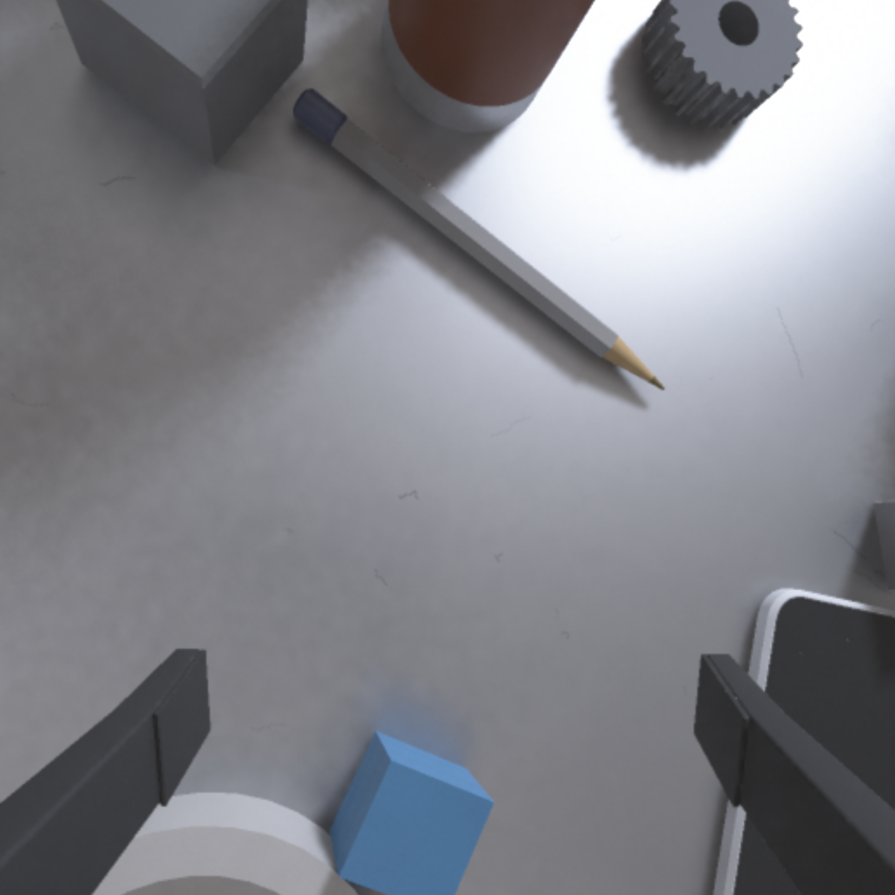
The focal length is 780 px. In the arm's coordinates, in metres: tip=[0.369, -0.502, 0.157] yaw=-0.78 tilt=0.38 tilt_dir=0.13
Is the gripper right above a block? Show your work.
Block: at (408, 824)
Where the gripper would land: (391, 636)
Error right in the image: about 0.000 m
Error up in the image: about -0.040 m
Image right, in the arm's axes = (cos(yaw), sin(yaw)) = (cos(-0.78), sin(-0.78)) = (0.711, -0.703)
Image up, in the arm's axes = (-sin(yaw), cos(yaw)) = (0.703, 0.711)
Move = error right * image right + error up * image up = 0.000 * (0.711, -0.703) + (-0.040) * (0.703, 0.711) = (-0.028, -0.028) m
New position = tip + move = (0.369, -0.502) + (-0.028, -0.028) = (0.341, -0.530) m
Distance to move = sqrt((-0.028)^2 + (-0.028)^2) = 0.040 m
Lined up (within 0.02 m)? 0.040 >= 0.02, so no
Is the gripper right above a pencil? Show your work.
Pencil: at (463, 231)
Where the gripper would land: (391, 636)
Error right in the image: about 0.017 m
Error up in the image: about 0.115 m
Image right, in the arm's axes = (cos(yaw), sin(yaw)) = (cos(-0.78), sin(-0.78)) = (0.711, -0.703)
Image up, in the arm's axes = (-sin(yaw), cos(yaw)) = (0.703, 0.711)
Move = error right * image right + error up * image up = 0.017 * (0.711, -0.703) + 0.115 * (0.703, 0.711) = (0.093, 0.070) m
New position = tip + move = (0.369, -0.502) + (0.093, 0.070) = (0.462, -0.432) m
Distance to move = sqrt(0.093^2 + 0.070^2) = 0.116 m
Lined up (within 0.02 m)? 0.116 >= 0.02, so no
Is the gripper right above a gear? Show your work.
Gear: at (713, 63)
Where the gripper would land: (391, 636)
Error right in the image: about 0.091 m
Error up in the image: about 0.171 m
Image right, in the arm's axes = (cos(yaw), sin(yaw)) = (cos(-0.78), sin(-0.78)) = (0.711, -0.703)
Image up, in the arm's axes = (-sin(yaw), cos(yaw)) = (0.703, 0.711)
Move = error right * image right + error up * image up = 0.091 * (0.711, -0.703) + 0.171 * (0.703, 0.711) = (0.185, 0.058) m
New position = tip + move = (0.369, -0.502) + (0.185, 0.058) = (0.554, -0.444) m
Distance to move = sqrt(0.185^2 + 0.058^2) = 0.194 m
Lined up (within 0.02 m)? 0.194 >= 0.02, so no
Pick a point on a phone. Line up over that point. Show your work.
Phone: at (868, 720)
Where the gripper would land: (391, 636)
Error right in the image: about 0.152 m
Error up in the image: about -0.028 m
Image right, in the arm's axes = (cos(yaw), sin(yaw)) = (cos(-0.78), sin(-0.78)) = (0.711, -0.703)
Image up, in the arm's axes = (-sin(yaw), cos(yaw)) = (0.703, 0.711)
Move = error right * image right + error up * image up = 0.152 * (0.711, -0.703) + (-0.028) * (0.703, 0.711) = (0.088, -0.127) m
New position = tip + move = (0.369, -0.502) + (0.088, -0.127) = (0.457, -0.629) m
Distance to move = sqrt(0.088^2 + (-0.127)^2) = 0.155 m
Lined up before the move (within 0.02 m)? 0.155 >= 0.02, so no
